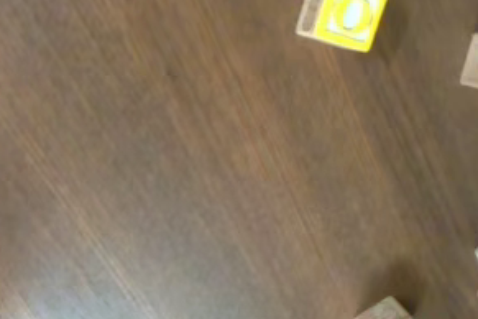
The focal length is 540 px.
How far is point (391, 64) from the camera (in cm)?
30.3
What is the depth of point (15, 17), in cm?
25.7
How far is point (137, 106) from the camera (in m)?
0.28
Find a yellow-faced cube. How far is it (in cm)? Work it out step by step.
Position in the image: (342, 10)
Edge pixels: (306, 0), (379, 24)
Span in the image = √((379 − 306)² + (24 − 0)²) = 77 px
True span ≈ 3.9 cm
Depth = focal length × true span ÷ span in the image = 540 × 3.9 ÷ 77 = 27.4 cm
